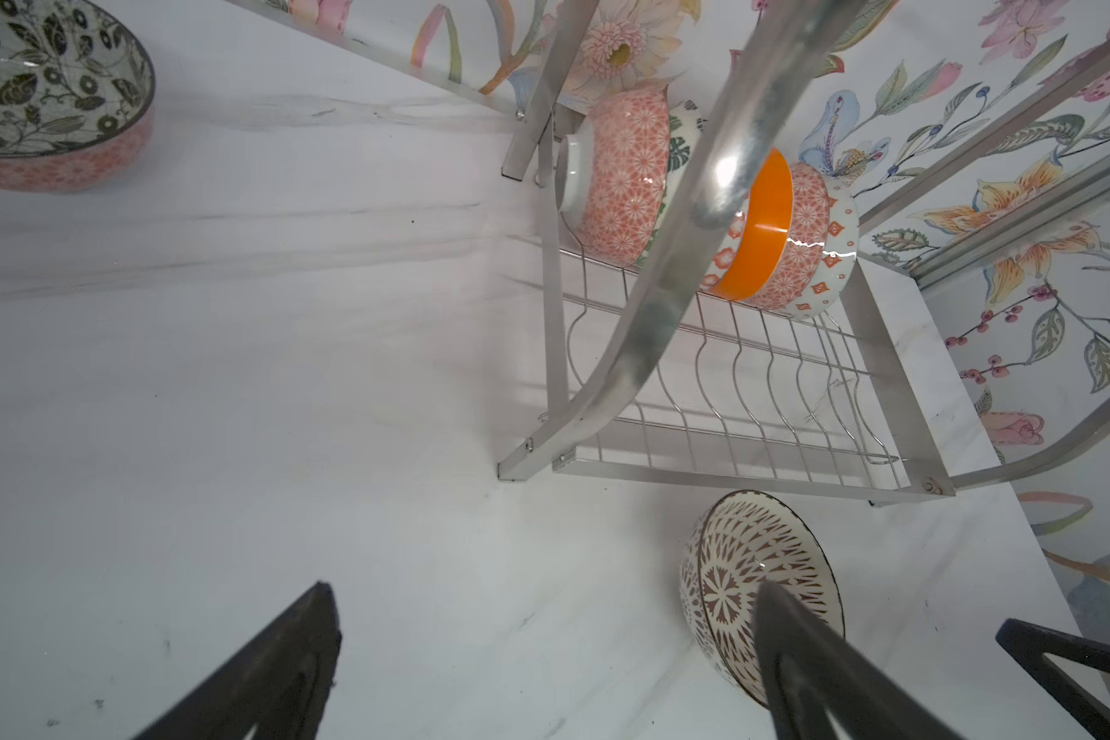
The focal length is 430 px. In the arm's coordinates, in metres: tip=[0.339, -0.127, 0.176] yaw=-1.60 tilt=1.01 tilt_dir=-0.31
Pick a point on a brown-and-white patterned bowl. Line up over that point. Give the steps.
Brown-and-white patterned bowl: at (752, 544)
Spot straight below the gripper: (420, 610)
Error right in the image ≈ 0.226 m
Error up in the image ≈ 0.037 m
Image right, in the arm's axes = (cos(yaw), sin(yaw)) = (cos(-1.60), sin(-1.60)) = (-0.029, -1.000)
Image up, in the arm's axes = (-sin(yaw), cos(yaw)) = (1.000, -0.029)
Move = error right * image right + error up * image up = 0.226 * (-0.029, -1.000) + 0.037 * (1.000, -0.029) = (0.030, -0.227) m
New position = tip + move = (0.339, -0.127) + (0.030, -0.227) = (0.369, -0.354) m
Length of the move = sqrt(0.030^2 + (-0.227)^2) = 0.229 m
Lined up already (within 0.02 m)? 0.229 >= 0.02, so no
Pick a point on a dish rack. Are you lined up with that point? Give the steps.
Dish rack: at (701, 389)
Spot straight below the gripper: (420, 610)
Error right in the image ≈ 0.228 m
Error up in the image ≈ 0.163 m
Image right, in the arm's axes = (cos(yaw), sin(yaw)) = (cos(-1.60), sin(-1.60)) = (-0.029, -1.000)
Image up, in the arm's axes = (-sin(yaw), cos(yaw)) = (1.000, -0.029)
Move = error right * image right + error up * image up = 0.228 * (-0.029, -1.000) + 0.163 * (1.000, -0.029) = (0.156, -0.233) m
New position = tip + move = (0.339, -0.127) + (0.156, -0.233) = (0.495, -0.360) m
Length of the move = sqrt(0.156^2 + (-0.233)^2) = 0.280 m
Lined up (within 0.02 m)? 0.280 >= 0.02, so no
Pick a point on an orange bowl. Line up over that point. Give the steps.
Orange bowl: at (769, 213)
Spot straight below the gripper: (420, 610)
Error right in the image ≈ 0.197 m
Error up in the image ≈ 0.235 m
Image right, in the arm's axes = (cos(yaw), sin(yaw)) = (cos(-1.60), sin(-1.60)) = (-0.029, -1.000)
Image up, in the arm's axes = (-sin(yaw), cos(yaw)) = (1.000, -0.029)
Move = error right * image right + error up * image up = 0.197 * (-0.029, -1.000) + 0.235 * (1.000, -0.029) = (0.229, -0.204) m
New position = tip + move = (0.339, -0.127) + (0.229, -0.204) = (0.568, -0.331) m
Length of the move = sqrt(0.229^2 + (-0.204)^2) = 0.307 m
Lined up already (within 0.02 m)? 0.307 >= 0.02, so no
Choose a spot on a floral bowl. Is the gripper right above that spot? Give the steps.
Floral bowl: at (51, 72)
Spot straight below the gripper: (420, 610)
Error right in the image ≈ -0.246 m
Error up in the image ≈ 0.260 m
Image right, in the arm's axes = (cos(yaw), sin(yaw)) = (cos(-1.60), sin(-1.60)) = (-0.029, -1.000)
Image up, in the arm's axes = (-sin(yaw), cos(yaw)) = (1.000, -0.029)
Move = error right * image right + error up * image up = -0.246 * (-0.029, -1.000) + 0.260 * (1.000, -0.029) = (0.267, 0.238) m
New position = tip + move = (0.339, -0.127) + (0.267, 0.238) = (0.606, 0.111) m
Length of the move = sqrt(0.267^2 + 0.238^2) = 0.358 m
Lined up (within 0.02 m)? 0.358 >= 0.02, so no
